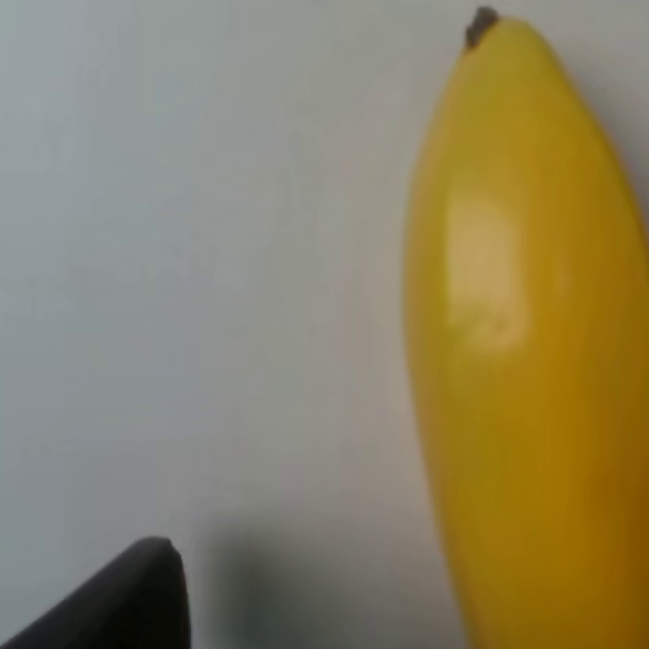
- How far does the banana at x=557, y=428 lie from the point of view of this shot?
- 4.0 inches
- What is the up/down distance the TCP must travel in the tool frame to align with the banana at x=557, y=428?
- up by 1.1 inches
